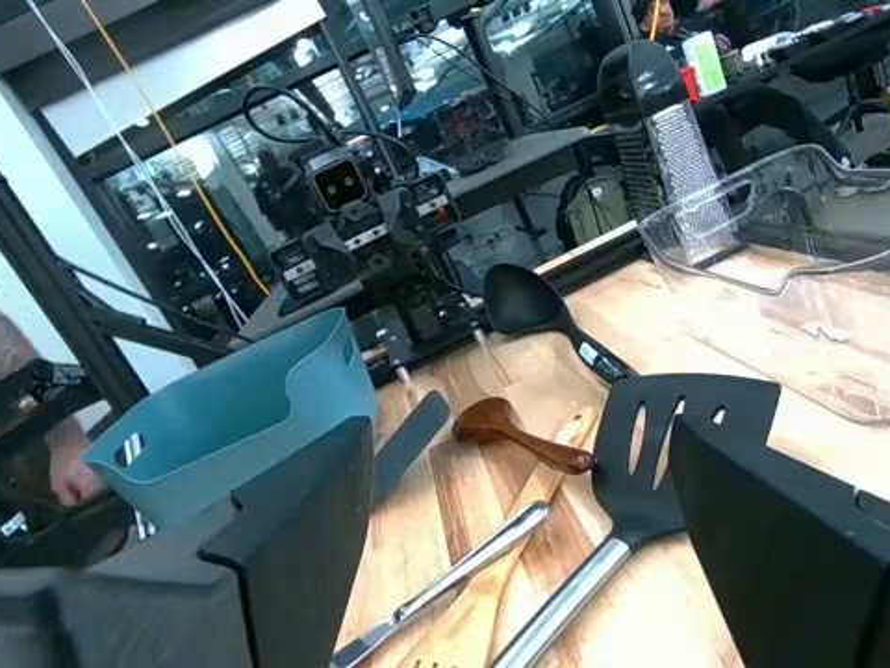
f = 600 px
Q: Suppose both were swapped for identical balls at the same spots. Which ball would appear larger, the silvery metal handle at (540,631) or the dark brown spoon at (486,423)?
A: The silvery metal handle.
Q: Compared with the dark brown spoon at (486,423), does the silvery metal handle at (540,631) need the focus ring turned more toward infinity?
A: No.
Q: Which has less clearance from the photo's top edge, the dark brown spoon at (486,423) or the silvery metal handle at (540,631)?
A: The dark brown spoon.
